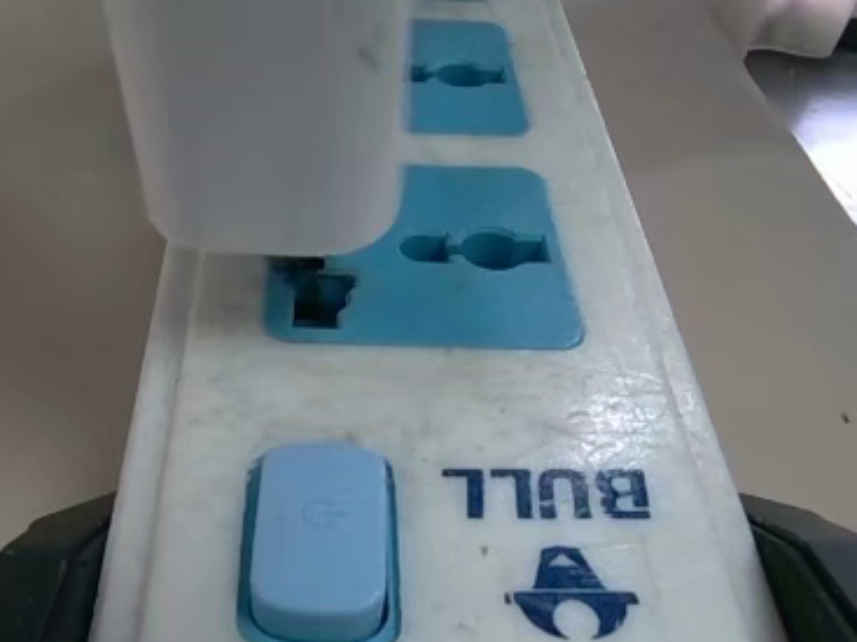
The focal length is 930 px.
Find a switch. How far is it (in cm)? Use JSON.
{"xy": [318, 547], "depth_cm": 7.6}
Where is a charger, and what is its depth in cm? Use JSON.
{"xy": [251, 61], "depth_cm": 6.8}
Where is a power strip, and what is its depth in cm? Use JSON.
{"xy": [503, 496], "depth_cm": 8.3}
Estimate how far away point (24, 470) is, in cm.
12.0
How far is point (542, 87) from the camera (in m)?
0.132
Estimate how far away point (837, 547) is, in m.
0.078
